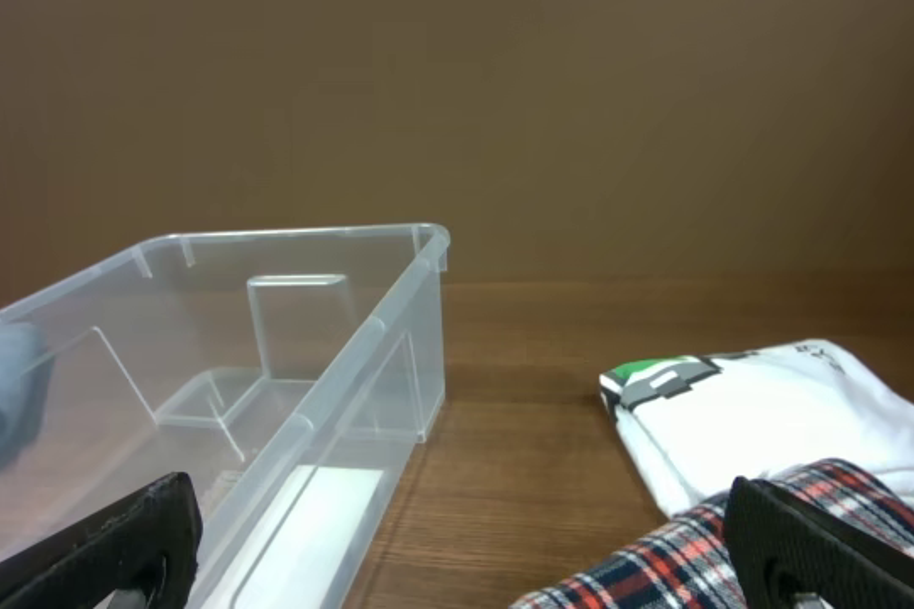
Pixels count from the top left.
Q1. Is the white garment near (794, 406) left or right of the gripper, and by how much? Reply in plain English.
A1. It comes to 19.6 cm right.

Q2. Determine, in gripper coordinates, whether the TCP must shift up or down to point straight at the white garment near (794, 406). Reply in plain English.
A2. The gripper should go down.

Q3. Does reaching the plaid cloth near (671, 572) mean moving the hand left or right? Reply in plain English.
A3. That's right.

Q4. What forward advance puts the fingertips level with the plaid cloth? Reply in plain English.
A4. The plaid cloth is 8.4 cm ahead.

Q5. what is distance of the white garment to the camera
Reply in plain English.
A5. About 33.7 cm.

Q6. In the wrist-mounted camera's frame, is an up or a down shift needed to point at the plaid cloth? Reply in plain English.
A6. Down.

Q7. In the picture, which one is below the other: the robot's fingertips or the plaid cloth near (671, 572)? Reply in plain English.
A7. In the picture, the plaid cloth near (671, 572) is below the robot's fingertips.

